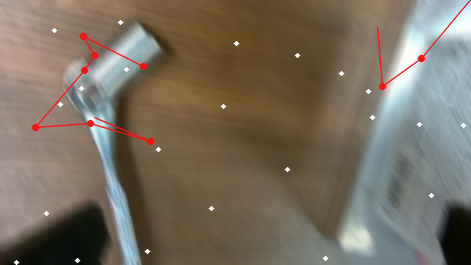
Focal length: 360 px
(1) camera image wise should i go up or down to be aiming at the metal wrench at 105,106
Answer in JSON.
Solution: {"answer": "up"}
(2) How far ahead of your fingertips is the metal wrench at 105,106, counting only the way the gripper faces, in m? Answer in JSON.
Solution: {"answer_m": 0.037}
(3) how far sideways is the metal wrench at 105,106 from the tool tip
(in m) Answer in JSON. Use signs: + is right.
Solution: {"right_m": -0.058}
